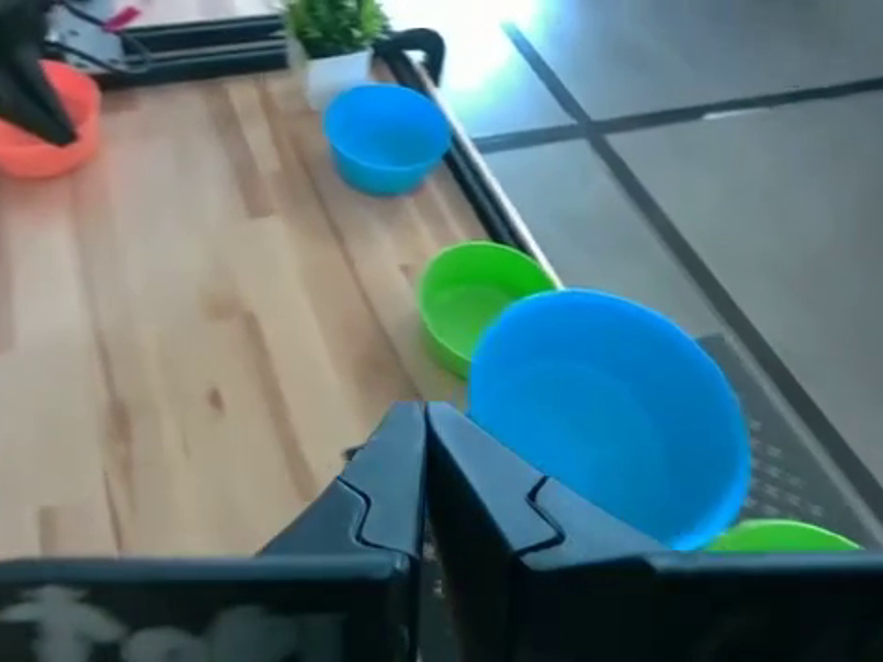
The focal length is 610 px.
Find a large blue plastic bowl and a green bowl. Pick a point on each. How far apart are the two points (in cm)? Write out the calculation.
Large blue plastic bowl: at (602, 398), depth ~ 30.2 cm
Green bowl: at (757, 536), depth ~ 23.9 cm
Gap in the image plane ~ 6.2 cm
Depth gap = 30.2 - 23.9 = 6.3 cm
Distance = sqrt(gap in the image plane**2 + depth gap**2) = sqrt(6.2**2 + 6.3**2) = 8.8 cm
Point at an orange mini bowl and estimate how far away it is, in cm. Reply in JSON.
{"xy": [23, 155], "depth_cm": 51.5}
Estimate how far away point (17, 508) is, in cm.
39.0
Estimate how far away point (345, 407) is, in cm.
45.9
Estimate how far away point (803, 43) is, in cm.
254.3
